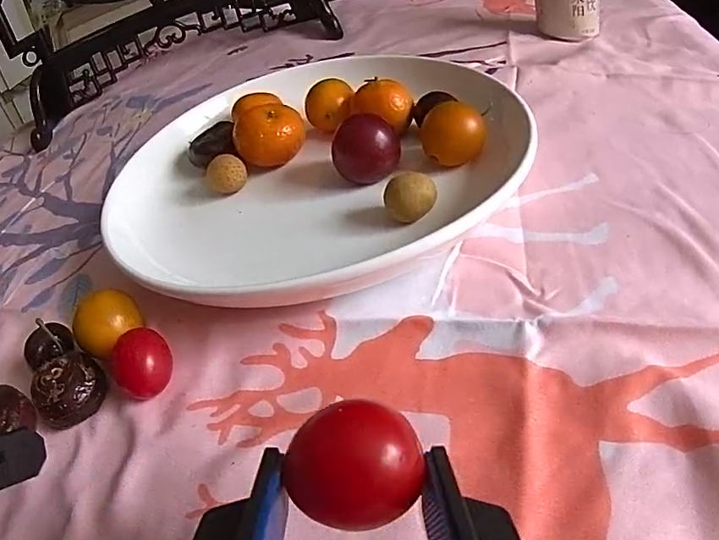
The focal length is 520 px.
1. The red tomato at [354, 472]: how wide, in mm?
~30mm
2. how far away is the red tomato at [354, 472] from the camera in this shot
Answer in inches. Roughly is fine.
~4in
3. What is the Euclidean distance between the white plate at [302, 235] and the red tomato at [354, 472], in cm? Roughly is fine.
~18cm
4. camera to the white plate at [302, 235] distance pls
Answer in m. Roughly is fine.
~0.27m
